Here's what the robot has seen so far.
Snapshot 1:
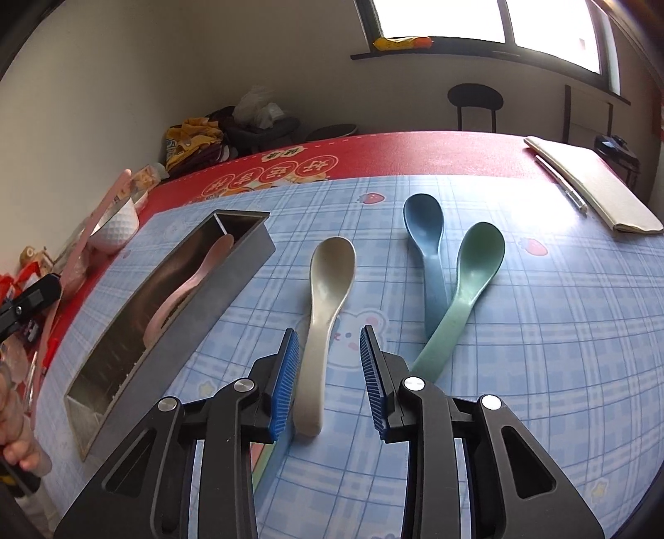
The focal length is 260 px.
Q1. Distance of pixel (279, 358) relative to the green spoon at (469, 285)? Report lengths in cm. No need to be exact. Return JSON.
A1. {"answer_cm": 13}

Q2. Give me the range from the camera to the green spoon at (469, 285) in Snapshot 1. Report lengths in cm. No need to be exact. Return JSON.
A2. {"answer_cm": 15}

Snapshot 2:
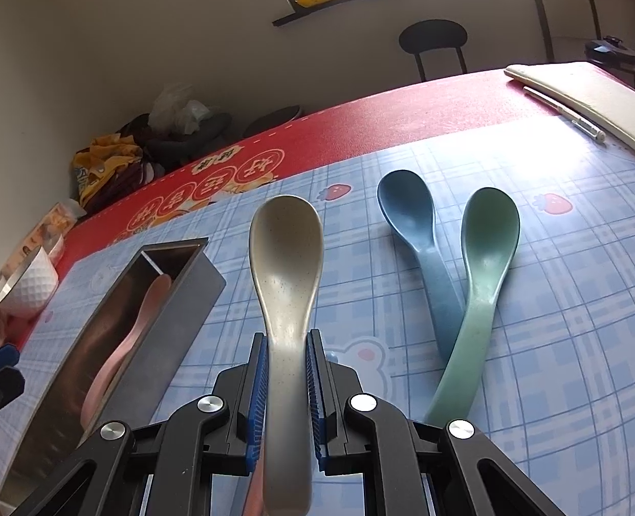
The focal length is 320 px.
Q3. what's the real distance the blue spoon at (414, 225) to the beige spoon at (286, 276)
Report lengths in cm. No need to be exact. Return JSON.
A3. {"answer_cm": 10}

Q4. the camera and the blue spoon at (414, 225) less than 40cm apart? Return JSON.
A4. {"answer": true}

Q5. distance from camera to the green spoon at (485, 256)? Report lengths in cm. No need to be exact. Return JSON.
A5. {"answer_cm": 15}

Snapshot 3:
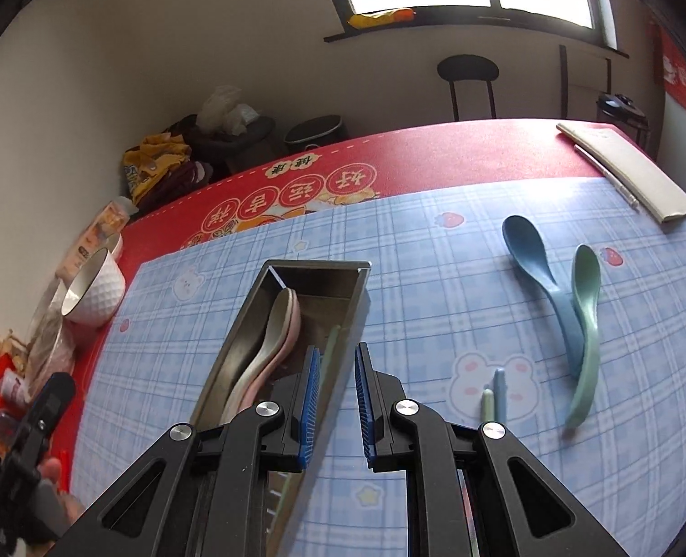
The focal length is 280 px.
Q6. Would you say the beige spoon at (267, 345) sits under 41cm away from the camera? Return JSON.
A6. {"answer": true}

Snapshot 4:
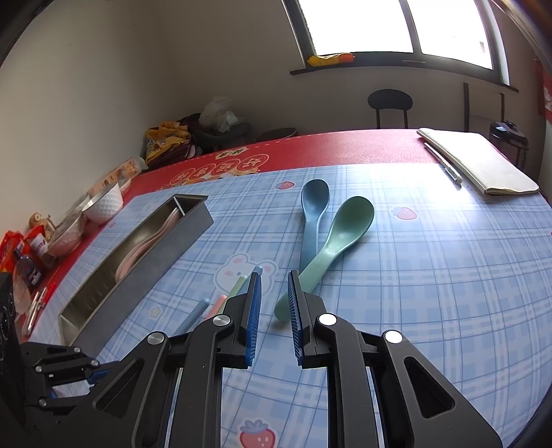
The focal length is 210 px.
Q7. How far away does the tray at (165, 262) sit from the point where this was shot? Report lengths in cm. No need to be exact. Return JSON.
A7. {"answer_cm": 24}

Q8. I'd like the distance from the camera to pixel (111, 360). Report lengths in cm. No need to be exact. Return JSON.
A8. {"answer_cm": 15}

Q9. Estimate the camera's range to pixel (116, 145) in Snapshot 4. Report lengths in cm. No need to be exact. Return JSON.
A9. {"answer_cm": 80}

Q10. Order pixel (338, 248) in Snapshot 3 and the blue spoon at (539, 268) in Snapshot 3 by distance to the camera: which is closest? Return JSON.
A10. {"answer": "blue spoon at (539, 268) in Snapshot 3"}

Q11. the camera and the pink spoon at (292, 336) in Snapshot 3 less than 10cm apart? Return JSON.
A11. {"answer": false}

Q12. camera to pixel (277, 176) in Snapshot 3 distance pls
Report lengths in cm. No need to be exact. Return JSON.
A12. {"answer_cm": 44}

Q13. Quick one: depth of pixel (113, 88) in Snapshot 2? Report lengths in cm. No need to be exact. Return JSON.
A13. {"answer_cm": 103}

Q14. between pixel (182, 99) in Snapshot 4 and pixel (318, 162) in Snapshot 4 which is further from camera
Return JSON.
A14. {"answer": "pixel (182, 99) in Snapshot 4"}

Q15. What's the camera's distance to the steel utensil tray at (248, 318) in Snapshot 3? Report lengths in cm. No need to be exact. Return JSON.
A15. {"answer_cm": 21}

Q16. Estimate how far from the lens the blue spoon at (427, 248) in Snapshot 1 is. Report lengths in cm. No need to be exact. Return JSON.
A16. {"answer_cm": 19}

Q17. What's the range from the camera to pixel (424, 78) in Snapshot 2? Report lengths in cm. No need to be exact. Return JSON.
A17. {"answer_cm": 95}

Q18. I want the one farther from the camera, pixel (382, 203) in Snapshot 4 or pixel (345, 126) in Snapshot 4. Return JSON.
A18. {"answer": "pixel (345, 126) in Snapshot 4"}

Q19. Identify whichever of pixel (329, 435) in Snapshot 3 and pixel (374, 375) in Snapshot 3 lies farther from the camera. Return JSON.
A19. {"answer": "pixel (329, 435) in Snapshot 3"}

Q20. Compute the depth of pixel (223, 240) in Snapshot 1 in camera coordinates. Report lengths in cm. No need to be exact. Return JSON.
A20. {"answer_cm": 26}

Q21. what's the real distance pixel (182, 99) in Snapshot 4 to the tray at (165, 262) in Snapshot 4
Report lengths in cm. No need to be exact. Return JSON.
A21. {"answer_cm": 143}

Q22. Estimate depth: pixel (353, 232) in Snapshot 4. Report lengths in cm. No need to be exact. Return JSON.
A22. {"answer_cm": 20}

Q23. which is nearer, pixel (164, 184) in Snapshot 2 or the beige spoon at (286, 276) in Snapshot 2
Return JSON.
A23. {"answer": "beige spoon at (286, 276) in Snapshot 2"}

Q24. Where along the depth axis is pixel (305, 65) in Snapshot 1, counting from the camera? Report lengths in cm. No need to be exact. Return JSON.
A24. {"answer_cm": 87}

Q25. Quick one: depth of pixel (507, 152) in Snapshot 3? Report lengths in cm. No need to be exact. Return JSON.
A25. {"answer_cm": 32}

